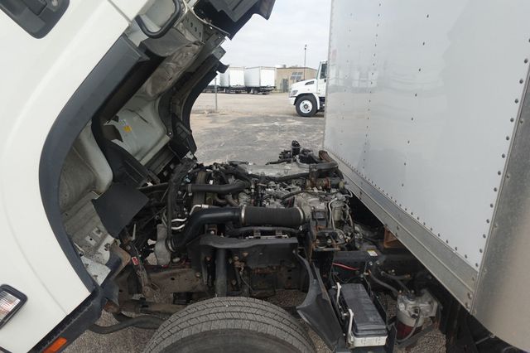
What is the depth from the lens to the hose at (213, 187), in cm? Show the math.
Edge pixels: (187, 191), (248, 186)
Physical span parallel to the image plane ≈ 37.7 cm
Span in pixels = √((248 - 187)² + (191 - 186)²) = 61 px
Focal length ≈ 290 px
Distance from the camera = focal length · physical span / span in pixels = 290 · 37.7 / 61 = 179.2 cm
